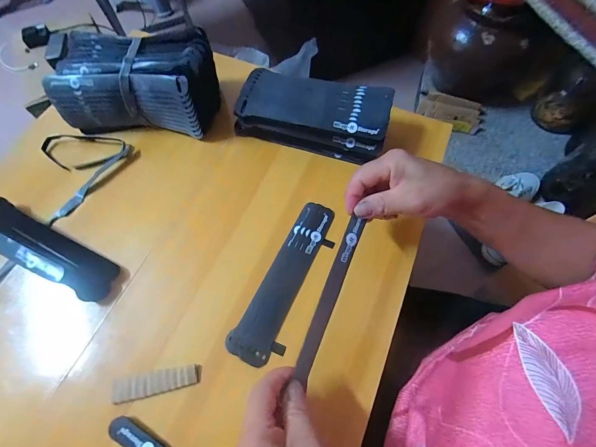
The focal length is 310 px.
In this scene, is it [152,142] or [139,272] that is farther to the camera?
[152,142]

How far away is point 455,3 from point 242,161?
884 mm

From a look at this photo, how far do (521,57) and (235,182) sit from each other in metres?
0.943

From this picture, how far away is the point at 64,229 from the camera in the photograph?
0.390 meters

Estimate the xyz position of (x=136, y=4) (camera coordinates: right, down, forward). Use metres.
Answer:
(-0.731, -0.989, 1.364)

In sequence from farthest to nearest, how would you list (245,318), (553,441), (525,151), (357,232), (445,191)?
(525,151) > (245,318) > (357,232) > (445,191) > (553,441)

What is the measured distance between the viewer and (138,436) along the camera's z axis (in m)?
0.299

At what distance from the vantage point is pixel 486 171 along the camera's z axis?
911mm

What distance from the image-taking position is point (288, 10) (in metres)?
1.140

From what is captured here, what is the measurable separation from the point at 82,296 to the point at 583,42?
2.477 feet

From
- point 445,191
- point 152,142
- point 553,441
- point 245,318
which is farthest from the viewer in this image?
point 152,142

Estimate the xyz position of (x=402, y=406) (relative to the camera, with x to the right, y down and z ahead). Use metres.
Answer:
(0.105, 0.185, 0.326)

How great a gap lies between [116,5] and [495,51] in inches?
60.08

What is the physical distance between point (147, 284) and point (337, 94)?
34.0 centimetres

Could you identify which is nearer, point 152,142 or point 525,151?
point 152,142

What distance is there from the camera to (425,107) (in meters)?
1.042

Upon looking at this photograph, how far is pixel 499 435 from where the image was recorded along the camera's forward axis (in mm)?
210

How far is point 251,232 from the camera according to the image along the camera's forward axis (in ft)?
1.419

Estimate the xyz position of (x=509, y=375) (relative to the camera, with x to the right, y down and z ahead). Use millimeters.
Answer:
(149, 107, 226)

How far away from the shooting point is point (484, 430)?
21.7 centimetres

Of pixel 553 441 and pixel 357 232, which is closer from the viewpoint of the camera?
pixel 553 441

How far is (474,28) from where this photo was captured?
838mm

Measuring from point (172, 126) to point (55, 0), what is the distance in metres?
1.604
